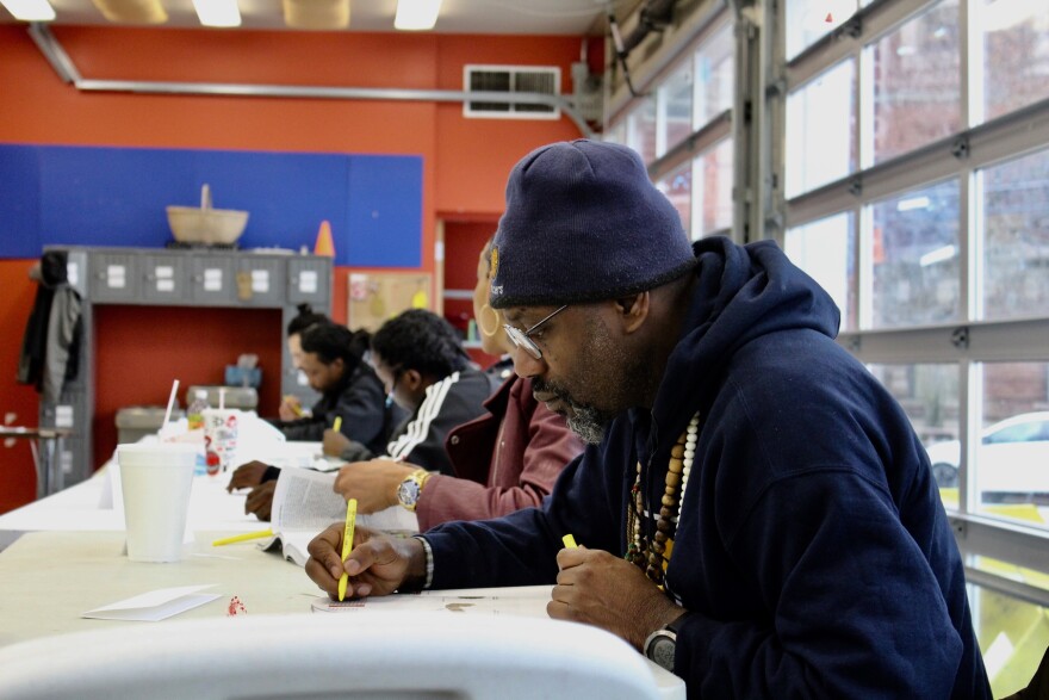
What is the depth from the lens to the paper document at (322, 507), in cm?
239.6
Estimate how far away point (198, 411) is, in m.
4.414
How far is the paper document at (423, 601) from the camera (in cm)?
162.0
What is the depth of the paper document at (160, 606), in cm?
153.0
